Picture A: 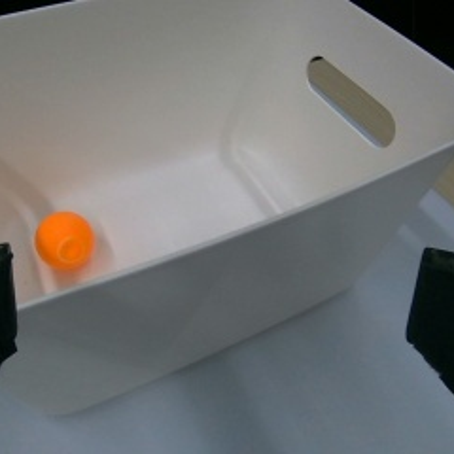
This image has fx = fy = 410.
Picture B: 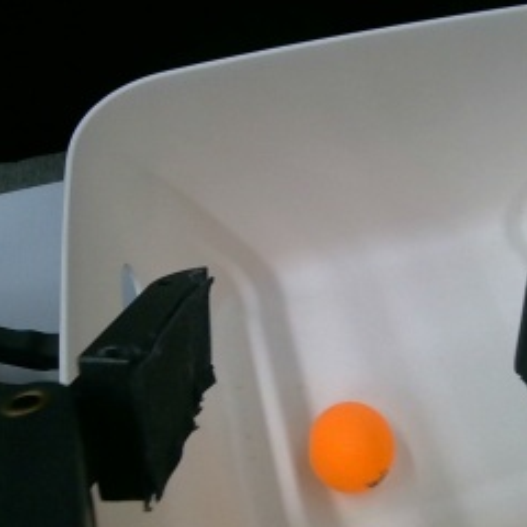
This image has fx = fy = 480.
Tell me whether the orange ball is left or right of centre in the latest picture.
Right

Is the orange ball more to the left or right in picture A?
Left

